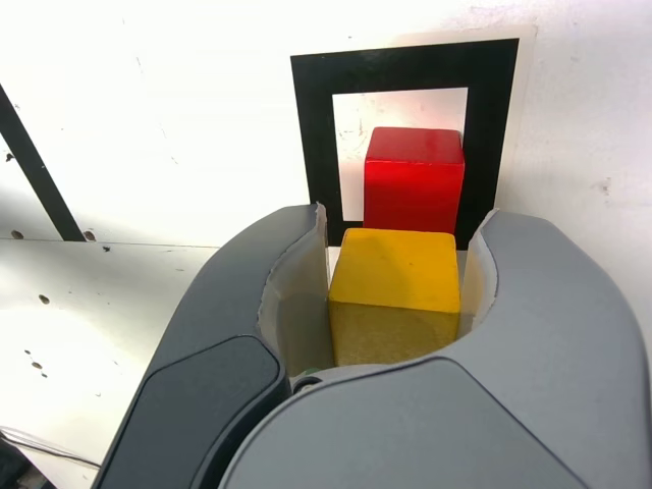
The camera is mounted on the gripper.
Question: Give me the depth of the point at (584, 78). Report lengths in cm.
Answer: 16.4 cm.

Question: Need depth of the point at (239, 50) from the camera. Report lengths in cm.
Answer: 18.6 cm.

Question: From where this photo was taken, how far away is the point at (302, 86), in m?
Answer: 0.189 m.

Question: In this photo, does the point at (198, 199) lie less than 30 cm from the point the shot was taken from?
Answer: Yes.

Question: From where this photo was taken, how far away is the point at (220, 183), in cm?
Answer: 23.1 cm.

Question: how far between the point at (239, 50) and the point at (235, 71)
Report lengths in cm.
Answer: 1.0 cm.

